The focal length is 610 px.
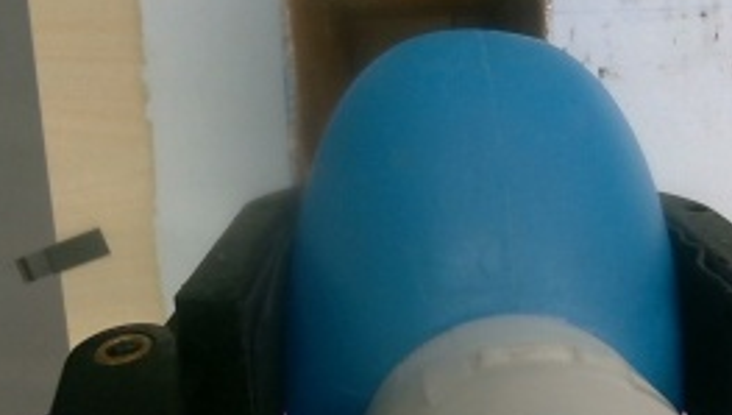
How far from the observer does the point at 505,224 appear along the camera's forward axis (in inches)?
2.98

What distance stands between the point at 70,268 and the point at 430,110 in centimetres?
44.7

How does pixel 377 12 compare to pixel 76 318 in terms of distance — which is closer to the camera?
pixel 377 12

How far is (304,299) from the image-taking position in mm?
84

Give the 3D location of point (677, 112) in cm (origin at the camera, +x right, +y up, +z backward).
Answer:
(21.1, 6.4, -39.0)

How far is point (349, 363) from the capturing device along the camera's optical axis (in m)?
0.076

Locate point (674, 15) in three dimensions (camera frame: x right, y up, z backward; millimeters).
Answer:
(205, 127, -380)

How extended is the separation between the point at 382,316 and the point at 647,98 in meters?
0.376

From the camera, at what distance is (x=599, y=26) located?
1.263 feet

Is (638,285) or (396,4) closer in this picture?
(638,285)

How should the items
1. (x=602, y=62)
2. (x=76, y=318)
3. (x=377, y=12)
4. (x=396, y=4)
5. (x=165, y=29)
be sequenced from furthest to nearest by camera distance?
(x=76, y=318), (x=165, y=29), (x=602, y=62), (x=377, y=12), (x=396, y=4)

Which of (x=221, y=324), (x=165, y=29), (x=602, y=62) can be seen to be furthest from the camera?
(x=165, y=29)

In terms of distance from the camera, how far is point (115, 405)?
6.3cm

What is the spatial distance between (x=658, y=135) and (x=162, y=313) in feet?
1.228

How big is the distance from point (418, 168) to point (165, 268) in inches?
15.74

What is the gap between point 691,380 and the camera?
84 mm

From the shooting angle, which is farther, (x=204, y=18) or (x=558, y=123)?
(x=204, y=18)

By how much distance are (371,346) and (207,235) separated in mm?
380

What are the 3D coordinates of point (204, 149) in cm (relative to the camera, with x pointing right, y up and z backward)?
(-11.1, 4.1, -42.8)

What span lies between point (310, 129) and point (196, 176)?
198 mm

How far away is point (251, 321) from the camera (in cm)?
7.6

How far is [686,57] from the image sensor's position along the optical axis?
0.384m

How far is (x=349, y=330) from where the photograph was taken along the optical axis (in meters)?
0.077
